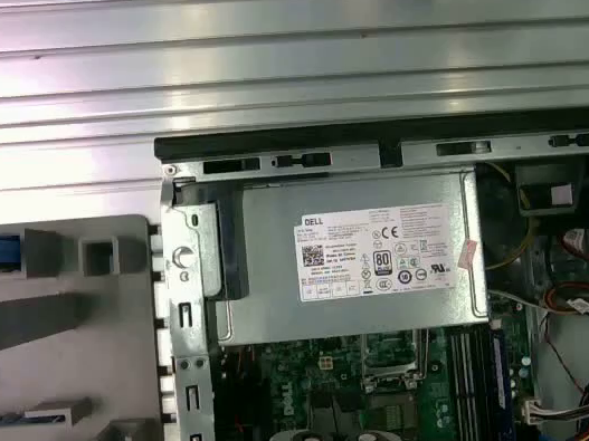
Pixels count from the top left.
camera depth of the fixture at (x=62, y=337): 14.3 inches.
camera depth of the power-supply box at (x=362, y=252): 8.6 inches.
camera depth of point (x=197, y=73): 15.3 inches.
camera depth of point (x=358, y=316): 8.5 inches.
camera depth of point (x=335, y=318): 8.5 inches.
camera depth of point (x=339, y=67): 15.3 inches.
